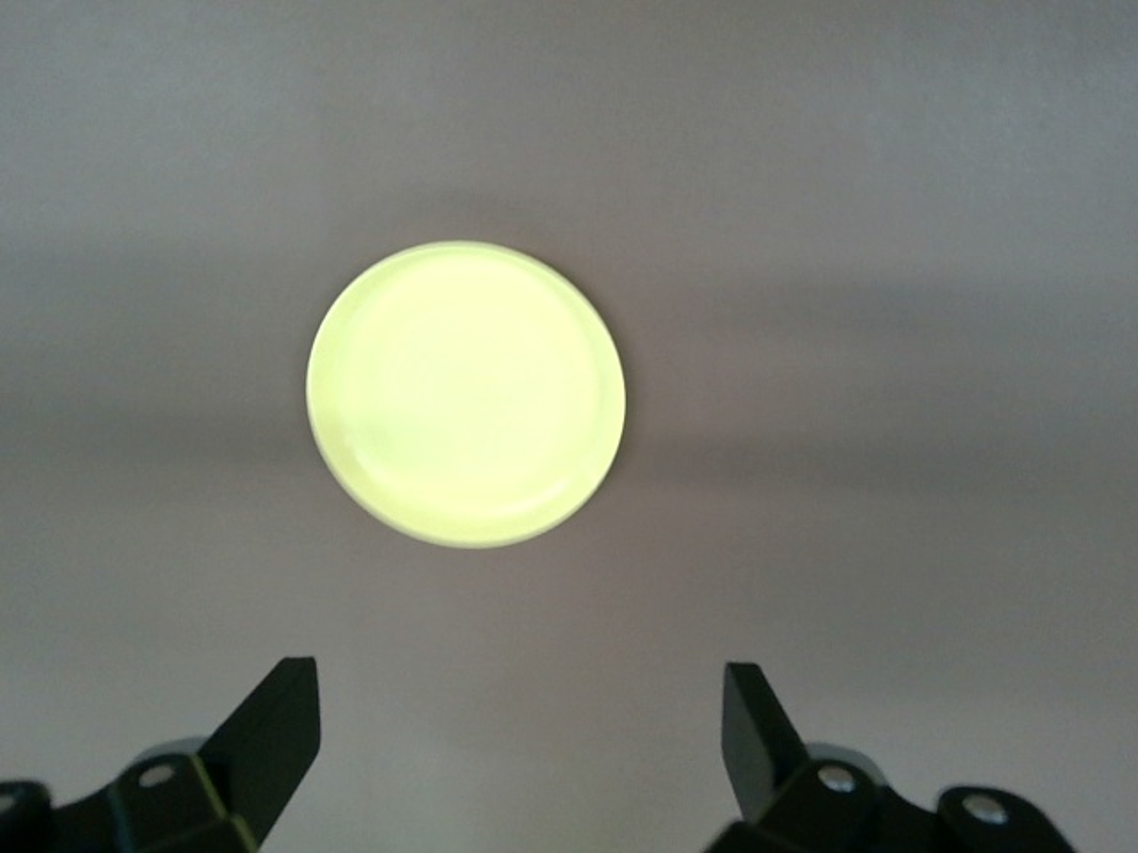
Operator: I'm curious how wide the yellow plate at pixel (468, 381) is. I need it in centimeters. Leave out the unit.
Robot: 18.4
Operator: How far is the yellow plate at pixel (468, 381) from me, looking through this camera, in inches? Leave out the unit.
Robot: 16.1
